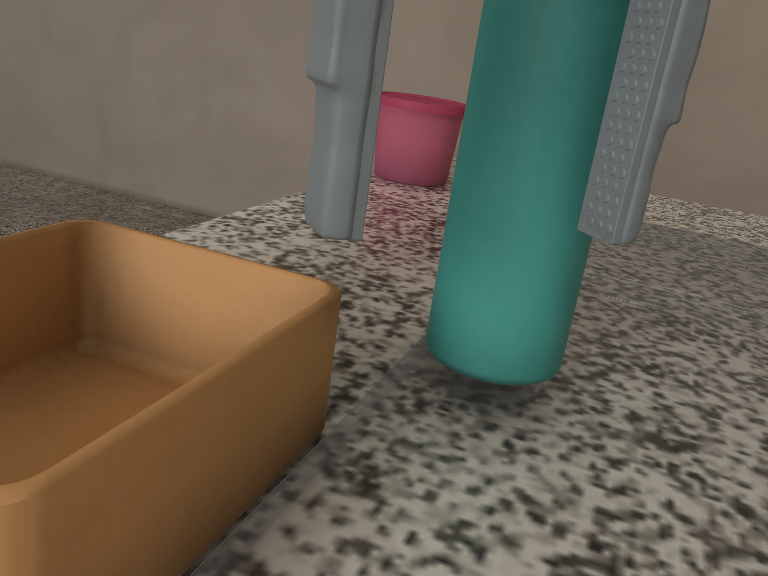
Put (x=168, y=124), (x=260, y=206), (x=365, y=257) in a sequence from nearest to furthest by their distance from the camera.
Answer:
(x=365, y=257) < (x=260, y=206) < (x=168, y=124)

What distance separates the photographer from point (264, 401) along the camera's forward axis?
197 mm

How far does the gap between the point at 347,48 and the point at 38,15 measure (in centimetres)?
389.2

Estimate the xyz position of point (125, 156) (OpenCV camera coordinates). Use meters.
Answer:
(-1.246, -0.634, 3.497)

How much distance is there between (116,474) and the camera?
0.14 metres

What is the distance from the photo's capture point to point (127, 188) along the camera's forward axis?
3543mm

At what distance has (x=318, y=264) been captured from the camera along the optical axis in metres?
0.43

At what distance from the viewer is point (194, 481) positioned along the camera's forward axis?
171 mm

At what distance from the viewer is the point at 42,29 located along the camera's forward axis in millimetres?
3478

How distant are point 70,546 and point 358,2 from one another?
126 mm

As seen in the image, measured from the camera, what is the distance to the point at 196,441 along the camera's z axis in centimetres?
16.8

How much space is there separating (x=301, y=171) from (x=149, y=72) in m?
0.87

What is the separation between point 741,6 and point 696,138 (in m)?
0.45

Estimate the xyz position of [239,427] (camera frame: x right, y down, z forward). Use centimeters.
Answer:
(-3.7, 3.6, 18.7)

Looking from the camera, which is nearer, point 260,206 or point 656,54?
point 656,54

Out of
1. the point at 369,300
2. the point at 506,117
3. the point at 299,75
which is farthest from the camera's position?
the point at 299,75

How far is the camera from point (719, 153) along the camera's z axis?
256.7 cm

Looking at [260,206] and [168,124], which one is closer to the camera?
[260,206]

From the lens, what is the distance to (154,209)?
339.0 cm

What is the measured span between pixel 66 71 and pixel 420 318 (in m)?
3.64

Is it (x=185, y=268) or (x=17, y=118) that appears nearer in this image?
(x=185, y=268)

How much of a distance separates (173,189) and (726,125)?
2.38m

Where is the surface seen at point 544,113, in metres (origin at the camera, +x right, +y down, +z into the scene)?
(0.053, -0.058, 0.240)
